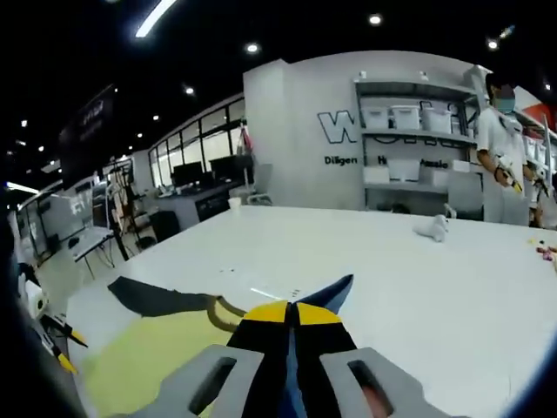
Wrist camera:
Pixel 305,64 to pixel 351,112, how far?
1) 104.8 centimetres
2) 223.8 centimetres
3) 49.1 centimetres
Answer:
1) 104.8 centimetres
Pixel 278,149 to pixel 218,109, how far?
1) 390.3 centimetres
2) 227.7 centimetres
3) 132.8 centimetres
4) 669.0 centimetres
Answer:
2) 227.7 centimetres
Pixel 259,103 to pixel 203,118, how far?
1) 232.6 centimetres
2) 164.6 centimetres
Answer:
1) 232.6 centimetres
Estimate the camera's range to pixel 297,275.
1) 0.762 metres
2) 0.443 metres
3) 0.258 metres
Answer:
2) 0.443 metres
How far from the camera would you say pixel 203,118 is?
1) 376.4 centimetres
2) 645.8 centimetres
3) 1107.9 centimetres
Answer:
1) 376.4 centimetres
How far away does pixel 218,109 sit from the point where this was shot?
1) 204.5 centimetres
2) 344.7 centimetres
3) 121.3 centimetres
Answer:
2) 344.7 centimetres
